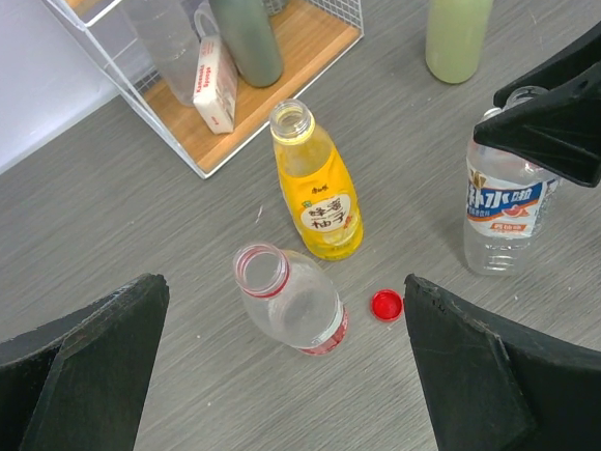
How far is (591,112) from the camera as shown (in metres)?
0.22

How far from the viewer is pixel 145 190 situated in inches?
21.59

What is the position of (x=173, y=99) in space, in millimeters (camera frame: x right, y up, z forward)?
(-184, 183, 590)

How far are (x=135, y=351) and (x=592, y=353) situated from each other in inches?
4.48

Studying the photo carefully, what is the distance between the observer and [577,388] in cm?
6.1

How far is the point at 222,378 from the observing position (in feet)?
1.40

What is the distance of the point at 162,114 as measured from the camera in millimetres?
583

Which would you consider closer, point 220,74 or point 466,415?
point 466,415

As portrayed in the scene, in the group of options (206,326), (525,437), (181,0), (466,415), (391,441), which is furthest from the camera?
(181,0)

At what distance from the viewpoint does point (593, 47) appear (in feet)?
0.78

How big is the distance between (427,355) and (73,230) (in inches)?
21.63

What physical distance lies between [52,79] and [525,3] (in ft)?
2.19

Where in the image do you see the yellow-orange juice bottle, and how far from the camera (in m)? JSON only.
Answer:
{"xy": [316, 188], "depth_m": 0.317}

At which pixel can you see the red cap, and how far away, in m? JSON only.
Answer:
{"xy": [385, 305], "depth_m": 0.415}

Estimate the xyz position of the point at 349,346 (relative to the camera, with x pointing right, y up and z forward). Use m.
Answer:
(0.050, -0.123, 0.412)

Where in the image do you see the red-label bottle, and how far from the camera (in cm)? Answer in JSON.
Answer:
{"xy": [291, 301], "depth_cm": 24.7}

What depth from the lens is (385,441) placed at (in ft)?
1.22

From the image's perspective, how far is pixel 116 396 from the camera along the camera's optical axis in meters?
0.10

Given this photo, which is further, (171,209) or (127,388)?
(171,209)

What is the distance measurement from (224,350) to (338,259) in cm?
15.9
